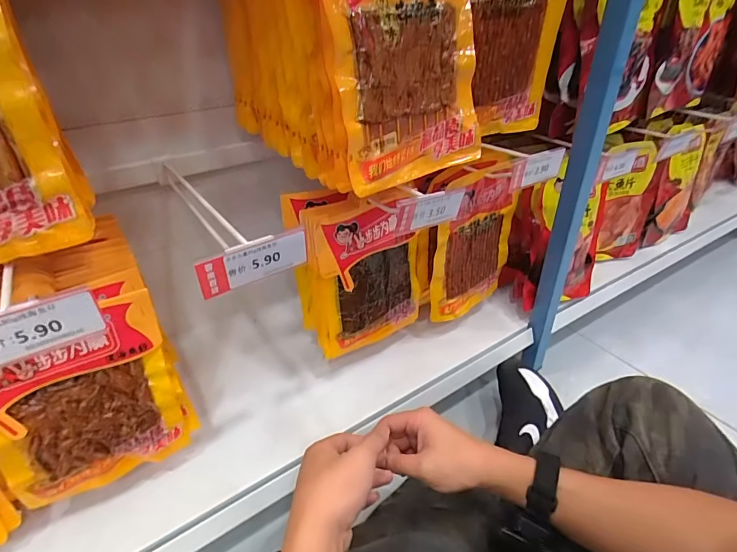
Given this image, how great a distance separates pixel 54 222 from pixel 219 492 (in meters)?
0.366

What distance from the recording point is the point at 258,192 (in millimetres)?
783

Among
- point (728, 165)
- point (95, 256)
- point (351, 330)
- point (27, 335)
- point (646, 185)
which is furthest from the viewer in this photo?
point (728, 165)

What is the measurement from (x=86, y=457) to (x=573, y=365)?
0.863 meters

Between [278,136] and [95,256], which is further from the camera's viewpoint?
[278,136]

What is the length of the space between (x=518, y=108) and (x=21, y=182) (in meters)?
0.587

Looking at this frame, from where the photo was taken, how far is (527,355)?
31.06 inches

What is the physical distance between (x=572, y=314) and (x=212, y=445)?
688 millimetres

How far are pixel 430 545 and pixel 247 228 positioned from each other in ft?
1.960

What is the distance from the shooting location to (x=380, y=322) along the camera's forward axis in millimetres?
652

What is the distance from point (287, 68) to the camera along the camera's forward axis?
1.457ft

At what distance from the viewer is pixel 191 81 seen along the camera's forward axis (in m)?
0.610

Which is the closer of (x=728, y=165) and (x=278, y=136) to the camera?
(x=278, y=136)

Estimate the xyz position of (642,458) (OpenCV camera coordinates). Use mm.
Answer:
(292, 195, 448)

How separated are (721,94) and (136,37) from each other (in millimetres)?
1296

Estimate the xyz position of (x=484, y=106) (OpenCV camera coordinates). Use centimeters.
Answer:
(15.7, -23.1, 57.2)

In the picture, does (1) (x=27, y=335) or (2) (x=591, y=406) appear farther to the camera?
(2) (x=591, y=406)

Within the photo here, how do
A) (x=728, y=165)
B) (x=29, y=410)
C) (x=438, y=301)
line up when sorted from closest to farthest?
(x=29, y=410) → (x=438, y=301) → (x=728, y=165)

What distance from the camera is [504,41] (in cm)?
54.5

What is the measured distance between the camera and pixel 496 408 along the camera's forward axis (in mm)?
785

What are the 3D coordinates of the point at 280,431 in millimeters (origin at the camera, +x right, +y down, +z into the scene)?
(-123, 217, 587)

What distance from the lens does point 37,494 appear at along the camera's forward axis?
0.434m

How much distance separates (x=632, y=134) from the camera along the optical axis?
84.2cm
